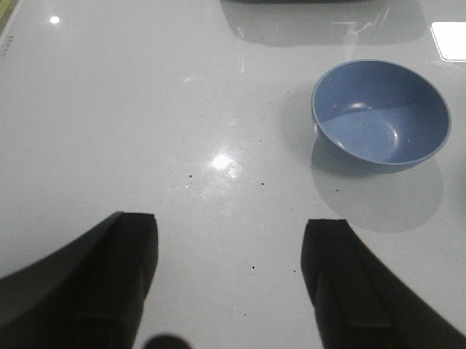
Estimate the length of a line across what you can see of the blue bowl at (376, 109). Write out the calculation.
Real span ≈ 13.3 cm
Edge pixels: (318, 82), (443, 144)
Span in the image = √((443 − 318)² + (144 − 82)²) = 140 px
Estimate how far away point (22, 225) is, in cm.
35.9
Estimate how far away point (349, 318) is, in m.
0.07
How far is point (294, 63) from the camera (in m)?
0.47
